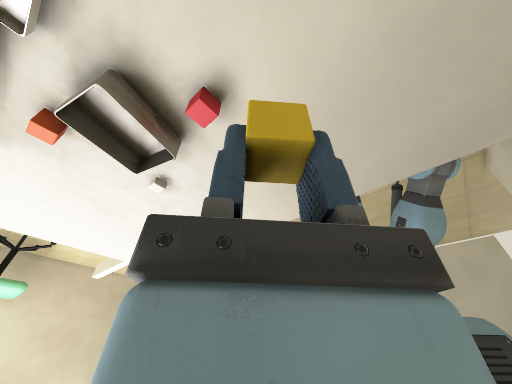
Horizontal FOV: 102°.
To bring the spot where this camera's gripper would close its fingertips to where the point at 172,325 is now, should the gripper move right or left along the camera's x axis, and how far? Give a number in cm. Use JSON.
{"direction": "left", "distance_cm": 3.1}

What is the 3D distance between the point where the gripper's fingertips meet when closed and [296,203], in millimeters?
413

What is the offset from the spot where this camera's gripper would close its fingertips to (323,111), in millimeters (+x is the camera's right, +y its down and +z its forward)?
(95, -102, 198)

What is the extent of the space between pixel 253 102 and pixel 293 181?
2.03 inches

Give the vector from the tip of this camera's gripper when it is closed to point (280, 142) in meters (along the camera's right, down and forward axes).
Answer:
(0.001, 0.000, -0.026)

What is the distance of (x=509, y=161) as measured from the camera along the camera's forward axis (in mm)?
1175

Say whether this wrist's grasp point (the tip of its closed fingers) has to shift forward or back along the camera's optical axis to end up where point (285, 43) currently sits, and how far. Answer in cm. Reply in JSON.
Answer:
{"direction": "forward", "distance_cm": 12.7}

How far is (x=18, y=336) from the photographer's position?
2575mm

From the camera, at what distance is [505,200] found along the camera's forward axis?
1790 millimetres

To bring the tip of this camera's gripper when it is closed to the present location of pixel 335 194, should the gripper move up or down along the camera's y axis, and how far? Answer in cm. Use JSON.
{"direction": "down", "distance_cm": 2.5}

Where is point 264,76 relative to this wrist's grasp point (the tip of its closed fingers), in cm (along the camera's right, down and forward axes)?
(0.1, -13.5, 15.8)

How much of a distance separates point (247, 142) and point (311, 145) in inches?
1.26

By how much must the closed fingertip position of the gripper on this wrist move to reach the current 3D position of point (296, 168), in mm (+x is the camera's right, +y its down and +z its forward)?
(12, 11, -11)

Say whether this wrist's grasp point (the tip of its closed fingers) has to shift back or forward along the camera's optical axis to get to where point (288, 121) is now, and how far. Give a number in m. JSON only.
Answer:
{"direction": "back", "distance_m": 0.018}

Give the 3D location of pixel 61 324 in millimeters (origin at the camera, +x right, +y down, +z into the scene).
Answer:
(-2701, 1840, 2888)

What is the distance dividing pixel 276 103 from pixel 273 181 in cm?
4.5

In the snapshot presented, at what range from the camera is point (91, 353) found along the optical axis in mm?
3002

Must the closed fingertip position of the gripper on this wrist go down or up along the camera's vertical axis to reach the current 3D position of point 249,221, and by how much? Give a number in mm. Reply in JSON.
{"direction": "down", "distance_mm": 34}

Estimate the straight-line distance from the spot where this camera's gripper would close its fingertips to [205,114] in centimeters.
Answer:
20.5

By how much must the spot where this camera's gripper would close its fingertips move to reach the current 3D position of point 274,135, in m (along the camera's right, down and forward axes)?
(-0.002, -0.004, -0.026)
